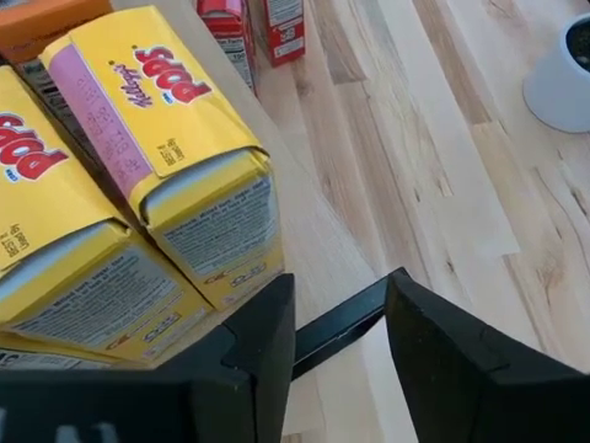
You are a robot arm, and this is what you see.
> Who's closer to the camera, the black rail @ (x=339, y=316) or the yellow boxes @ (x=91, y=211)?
The yellow boxes.
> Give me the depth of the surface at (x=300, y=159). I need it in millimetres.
424 mm.
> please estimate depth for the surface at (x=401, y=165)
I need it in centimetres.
42.2 cm.
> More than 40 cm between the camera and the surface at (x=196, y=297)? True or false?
False.
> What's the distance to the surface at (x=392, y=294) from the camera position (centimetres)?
9.6 cm.
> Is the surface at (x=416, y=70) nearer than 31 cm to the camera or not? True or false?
False.
